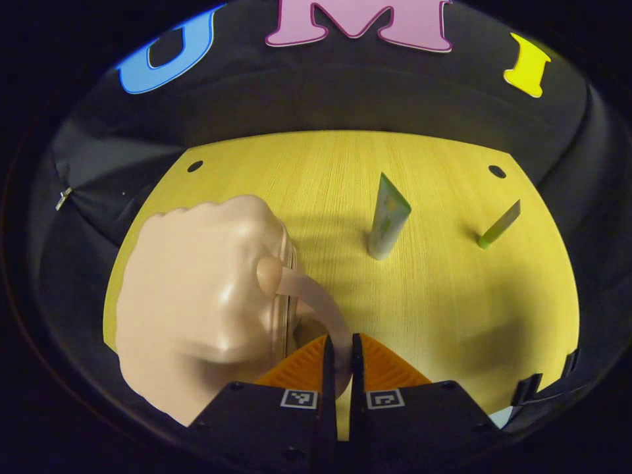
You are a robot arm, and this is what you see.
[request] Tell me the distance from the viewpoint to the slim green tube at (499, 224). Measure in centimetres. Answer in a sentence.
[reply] The distance between the lens and the slim green tube at (499, 224) is 24.0 centimetres.
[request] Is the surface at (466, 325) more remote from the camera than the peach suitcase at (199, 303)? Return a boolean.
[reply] True
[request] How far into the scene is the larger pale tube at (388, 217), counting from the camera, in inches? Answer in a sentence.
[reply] Relative to the camera, the larger pale tube at (388, 217) sits at a depth of 9.0 inches.
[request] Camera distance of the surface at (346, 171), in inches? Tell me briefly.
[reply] The surface at (346, 171) is at a depth of 16.9 inches.
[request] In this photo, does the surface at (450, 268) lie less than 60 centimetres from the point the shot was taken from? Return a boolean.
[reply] True
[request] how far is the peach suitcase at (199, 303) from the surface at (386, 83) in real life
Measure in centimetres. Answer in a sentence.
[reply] Measured point to point, the surface at (386, 83) and the peach suitcase at (199, 303) are 54.5 centimetres apart.
